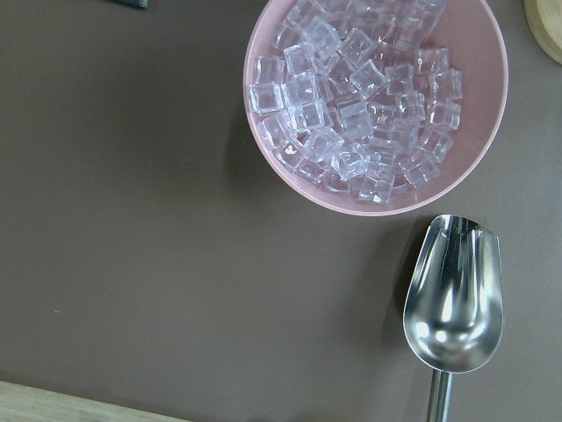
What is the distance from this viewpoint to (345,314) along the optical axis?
1.399 ft

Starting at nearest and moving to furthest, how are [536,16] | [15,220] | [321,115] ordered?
1. [321,115]
2. [536,16]
3. [15,220]

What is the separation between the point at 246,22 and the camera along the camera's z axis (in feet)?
1.284

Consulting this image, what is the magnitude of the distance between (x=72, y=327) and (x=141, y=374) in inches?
3.45

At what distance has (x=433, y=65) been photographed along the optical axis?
0.355 meters

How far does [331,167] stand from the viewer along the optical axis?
0.343 m

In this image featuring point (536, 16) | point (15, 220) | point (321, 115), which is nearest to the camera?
point (321, 115)

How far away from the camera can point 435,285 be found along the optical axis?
1.315 ft

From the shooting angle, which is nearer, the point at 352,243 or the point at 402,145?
the point at 402,145

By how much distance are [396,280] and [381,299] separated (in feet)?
0.084

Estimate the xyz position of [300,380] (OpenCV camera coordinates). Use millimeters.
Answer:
(20, 182, 435)

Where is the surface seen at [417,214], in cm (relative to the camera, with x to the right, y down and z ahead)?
(13.8, 0.5, 41.5)

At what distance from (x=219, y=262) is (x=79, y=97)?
0.214 m

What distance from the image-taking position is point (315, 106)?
0.328 m

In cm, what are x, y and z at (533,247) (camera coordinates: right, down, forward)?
(26.0, 3.9, 41.9)

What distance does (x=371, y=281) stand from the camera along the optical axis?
0.423m

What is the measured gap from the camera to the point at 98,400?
1.429ft

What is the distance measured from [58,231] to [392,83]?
356 mm

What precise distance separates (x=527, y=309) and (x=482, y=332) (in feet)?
0.240

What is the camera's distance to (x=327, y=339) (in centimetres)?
43.0

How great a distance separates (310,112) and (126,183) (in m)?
0.203

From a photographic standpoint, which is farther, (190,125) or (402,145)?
(190,125)
